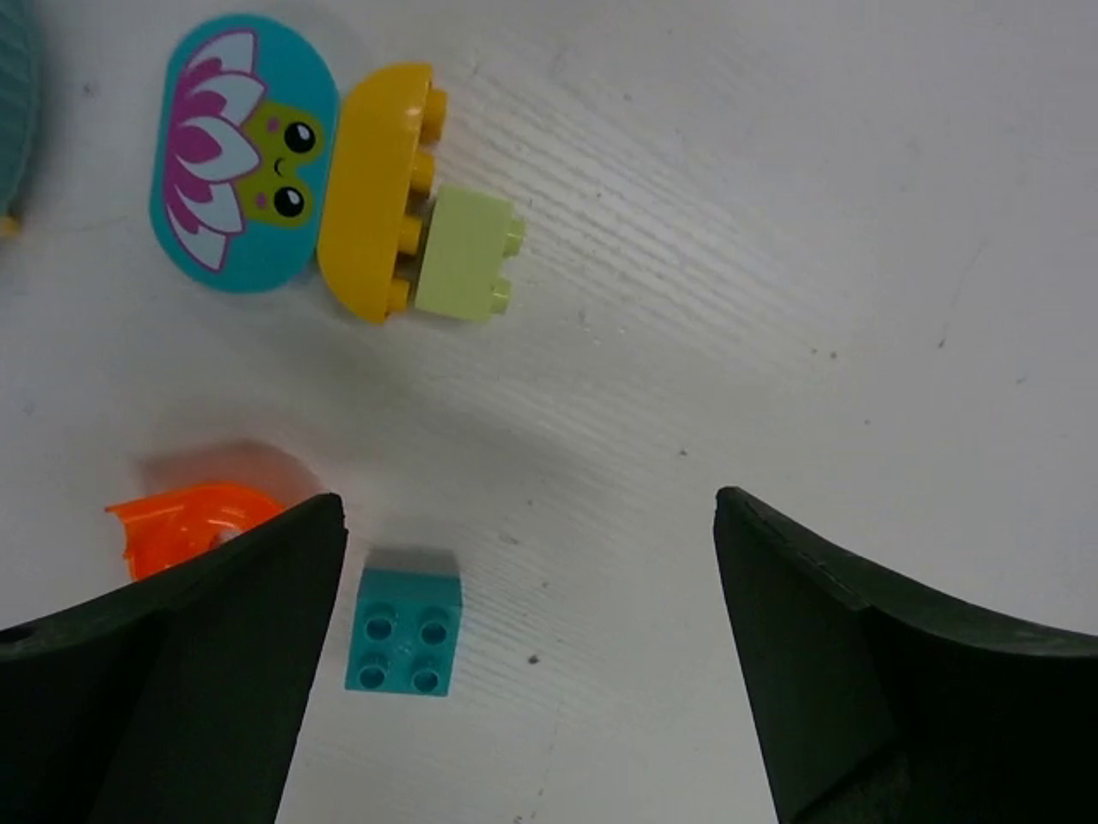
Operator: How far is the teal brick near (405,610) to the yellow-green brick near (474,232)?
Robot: roughly 11.1cm
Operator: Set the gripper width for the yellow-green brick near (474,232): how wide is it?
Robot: It's about 1.9cm across.
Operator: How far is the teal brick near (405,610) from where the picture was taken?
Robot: 20.1cm.
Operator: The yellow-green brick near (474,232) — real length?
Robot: around 3.2cm
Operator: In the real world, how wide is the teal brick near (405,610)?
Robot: It measures about 3.0cm.
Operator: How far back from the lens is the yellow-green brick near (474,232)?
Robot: It's roughly 17.0cm from the lens.
